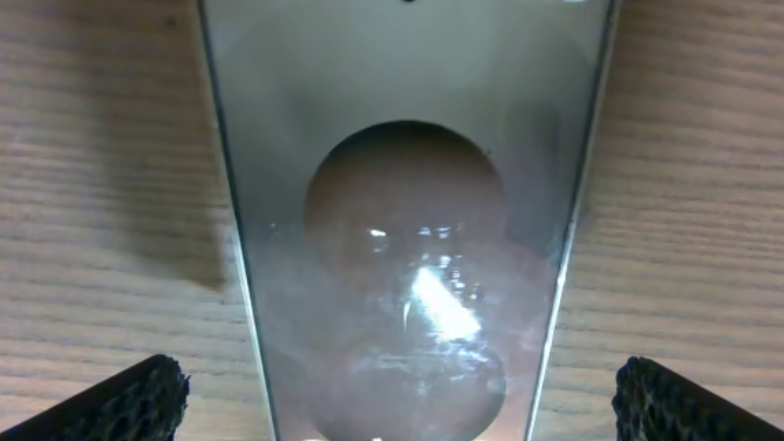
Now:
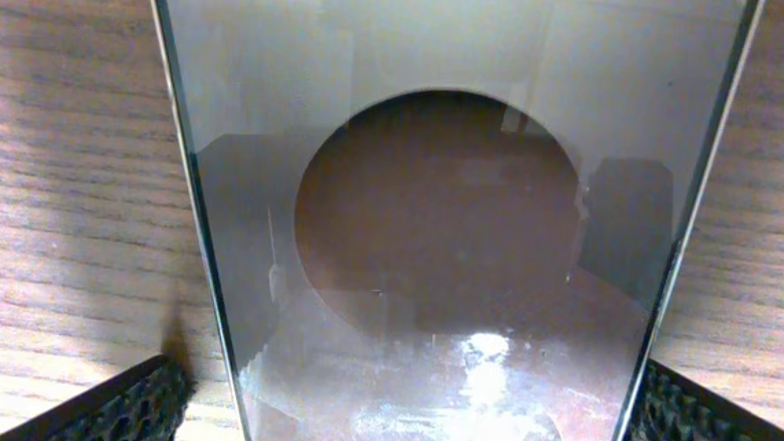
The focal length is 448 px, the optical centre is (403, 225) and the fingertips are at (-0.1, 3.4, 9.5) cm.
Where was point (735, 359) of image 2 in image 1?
[627, 304]
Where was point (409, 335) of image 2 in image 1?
[389, 294]
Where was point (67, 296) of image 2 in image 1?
[124, 278]
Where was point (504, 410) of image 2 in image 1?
[461, 346]
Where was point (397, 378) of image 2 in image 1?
[380, 327]
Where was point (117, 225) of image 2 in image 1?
[165, 223]
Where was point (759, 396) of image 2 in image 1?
[650, 330]
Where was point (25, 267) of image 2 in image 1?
[90, 257]
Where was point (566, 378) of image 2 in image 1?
[503, 320]
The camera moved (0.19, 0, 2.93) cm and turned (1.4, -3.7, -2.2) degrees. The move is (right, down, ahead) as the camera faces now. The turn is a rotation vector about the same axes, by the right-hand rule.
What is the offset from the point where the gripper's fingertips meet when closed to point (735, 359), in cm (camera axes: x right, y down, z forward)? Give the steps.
Match in image 1: (627, 304)
Lens distortion: small
Without the rotation = (627, 304) rotated by (-1.4, 3.7, 2.2) degrees = (662, 328)
Parallax in x = 662 − 735 = -73 px
Pixels from centre = 662 − 403 = 259 px
Depth = (focal length × move right − pixels from centre × move ahead) ÷ parallax = (448 × 0.19 − 259 × 2.93) ÷ (-73) = (85.12 − 758.87) ÷ (-73) = -673.75 ÷ (-73) = 9.2 cm
Right of the camera = (x − centre x) × depth ÷ focal length = (735 − 403) × 9.2 ÷ 448 = 6.8 cm
Down from the camera = (y − centre y) × depth ÷ focal length = (359 − 225) × 9.2 ÷ 448 = 2.8 cm
Offset = (right, down, depth) − fingertips = (6.8, 2.8, 9.2) − (-0.1, 3.4, 9.5) = (6.9, -0.6, -0.3) cm
Between the fingers? no
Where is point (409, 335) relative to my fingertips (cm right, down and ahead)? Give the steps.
Match in image 1: (389, 294)
Lens distortion: small
Without the rotation = (389, 294) rotated by (-1.4, 3.7, 2.2) degrees = (415, 305)
Parallax in y = 305 − 335 = -30 px
Pixels from centre = 305 − 225 = 80 px
Depth = (focal length × move down − pixels from centre × move ahead) ÷ parallax = (448 × 0 − 80 × 2.93) ÷ (-30) = (0 − 234.4) ÷ (-30) = -234.4 ÷ (-30) = 7.8 cm
Right of the camera = (x − centre x) × depth ÷ focal length = (409 − 403) × 7.8 ÷ 448 = 0.1 cm
Down from the camera = (y − centre y) × depth ÷ focal length = (335 − 225) × 7.8 ÷ 448 = 1.9 cm
Offset = (right, down, depth) − fingertips = (0.1, 1.9, 7.8) − (-0.1, 3.4, 9.5) = (0.2, -1.5, -1.7) cm
Between the fingers? no
